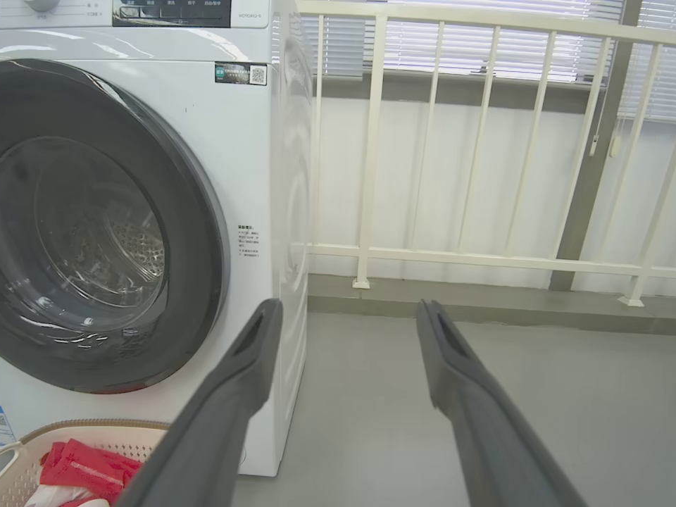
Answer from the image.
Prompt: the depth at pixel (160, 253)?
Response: Approximately 54.5cm.

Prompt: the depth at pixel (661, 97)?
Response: Approximately 131.0cm.

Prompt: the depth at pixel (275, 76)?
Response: Approximately 46.5cm.

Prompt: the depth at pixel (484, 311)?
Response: Approximately 135.3cm.

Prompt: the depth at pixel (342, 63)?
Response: Approximately 136.0cm.

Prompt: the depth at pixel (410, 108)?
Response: Approximately 142.4cm.

